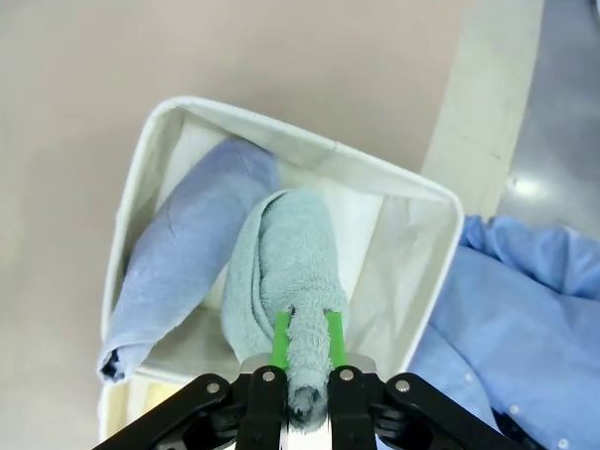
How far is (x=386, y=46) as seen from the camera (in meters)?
0.395

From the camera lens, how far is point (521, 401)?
0.328 metres

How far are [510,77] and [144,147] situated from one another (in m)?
1.787

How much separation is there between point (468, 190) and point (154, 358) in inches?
60.54

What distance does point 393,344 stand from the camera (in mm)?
355

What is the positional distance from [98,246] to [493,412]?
50.8 cm

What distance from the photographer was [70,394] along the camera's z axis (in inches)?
15.03

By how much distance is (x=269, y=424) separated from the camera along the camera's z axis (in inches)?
3.18

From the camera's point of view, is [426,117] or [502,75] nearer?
[426,117]

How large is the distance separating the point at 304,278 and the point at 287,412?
0.077 meters

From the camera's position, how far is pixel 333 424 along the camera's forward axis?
8.1 centimetres

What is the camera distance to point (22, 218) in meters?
0.329

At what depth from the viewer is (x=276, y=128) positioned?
251 mm

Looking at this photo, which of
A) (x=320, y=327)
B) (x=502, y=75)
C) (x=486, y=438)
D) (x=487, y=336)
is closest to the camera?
(x=486, y=438)

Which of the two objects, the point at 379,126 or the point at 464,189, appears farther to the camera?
the point at 464,189

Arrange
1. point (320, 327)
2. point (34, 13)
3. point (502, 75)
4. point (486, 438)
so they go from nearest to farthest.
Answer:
point (486, 438) → point (320, 327) → point (34, 13) → point (502, 75)

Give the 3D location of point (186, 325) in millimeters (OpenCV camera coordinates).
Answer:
(-118, 103, 350)

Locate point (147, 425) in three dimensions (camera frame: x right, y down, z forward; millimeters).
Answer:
(-40, 53, 79)

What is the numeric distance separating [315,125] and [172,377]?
29.7cm

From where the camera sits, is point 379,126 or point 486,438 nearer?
point 486,438

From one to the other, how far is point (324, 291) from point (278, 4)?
1.134 feet

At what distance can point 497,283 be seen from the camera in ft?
1.546

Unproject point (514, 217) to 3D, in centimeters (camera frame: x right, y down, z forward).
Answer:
(109.9, -4.9, 162.9)
